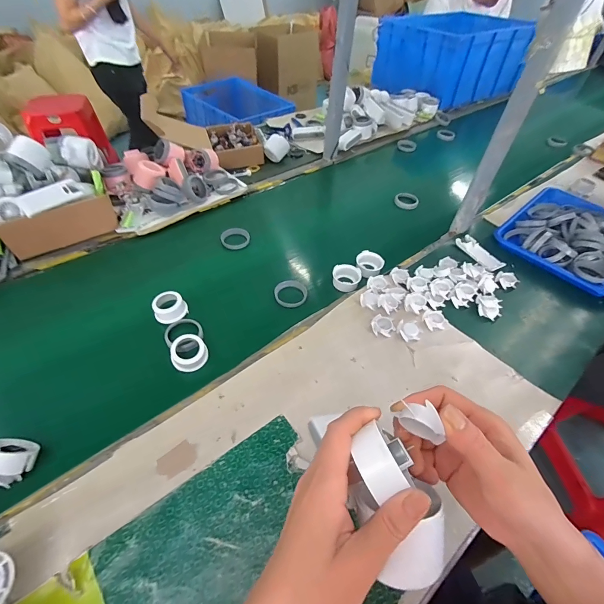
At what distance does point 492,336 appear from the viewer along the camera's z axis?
0.598 metres

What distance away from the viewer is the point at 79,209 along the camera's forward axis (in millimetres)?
654

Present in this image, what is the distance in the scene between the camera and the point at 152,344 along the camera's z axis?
63.3 cm

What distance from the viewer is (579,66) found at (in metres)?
0.527

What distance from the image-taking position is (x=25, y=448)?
0.406 metres

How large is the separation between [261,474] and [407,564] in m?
0.232

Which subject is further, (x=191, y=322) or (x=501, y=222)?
(x=501, y=222)

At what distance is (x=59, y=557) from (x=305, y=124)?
3.782ft

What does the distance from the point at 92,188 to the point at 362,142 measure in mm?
739

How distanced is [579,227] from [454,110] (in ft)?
2.519

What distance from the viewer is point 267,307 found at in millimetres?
606

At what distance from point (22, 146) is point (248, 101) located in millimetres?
2185

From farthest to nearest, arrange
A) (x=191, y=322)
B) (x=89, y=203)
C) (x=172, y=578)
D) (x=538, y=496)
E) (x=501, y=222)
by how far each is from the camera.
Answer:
(x=501, y=222) > (x=89, y=203) > (x=191, y=322) > (x=172, y=578) > (x=538, y=496)

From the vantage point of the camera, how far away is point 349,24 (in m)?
0.743

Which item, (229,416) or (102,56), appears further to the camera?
(102,56)

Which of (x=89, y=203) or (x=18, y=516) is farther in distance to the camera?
(x=89, y=203)

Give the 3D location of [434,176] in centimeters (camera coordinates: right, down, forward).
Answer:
(47.4, -45.1, 121.7)

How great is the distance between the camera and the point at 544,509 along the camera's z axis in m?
0.222

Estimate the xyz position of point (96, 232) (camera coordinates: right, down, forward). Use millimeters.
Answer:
(-416, -141, 685)

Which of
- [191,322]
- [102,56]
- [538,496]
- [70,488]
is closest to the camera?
[538,496]

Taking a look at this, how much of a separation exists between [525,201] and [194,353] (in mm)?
859

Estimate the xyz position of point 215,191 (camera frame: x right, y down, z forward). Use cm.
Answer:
(-20.7, -26.2, 80.5)

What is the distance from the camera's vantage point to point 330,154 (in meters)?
0.948
